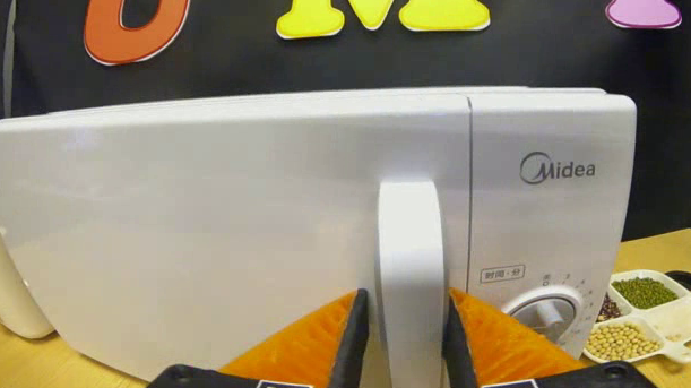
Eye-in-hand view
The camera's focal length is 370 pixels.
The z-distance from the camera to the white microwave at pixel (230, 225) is 13.4 cm.
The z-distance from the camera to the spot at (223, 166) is 12.6 cm.
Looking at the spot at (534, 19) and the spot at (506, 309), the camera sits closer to the spot at (506, 309).
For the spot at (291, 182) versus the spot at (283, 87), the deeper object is the spot at (283, 87).
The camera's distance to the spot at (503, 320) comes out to 10.9 cm.
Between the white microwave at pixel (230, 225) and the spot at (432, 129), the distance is 8.5 cm.
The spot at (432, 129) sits 11.2 cm from the camera.
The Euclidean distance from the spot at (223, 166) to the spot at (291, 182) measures 2.6 cm.
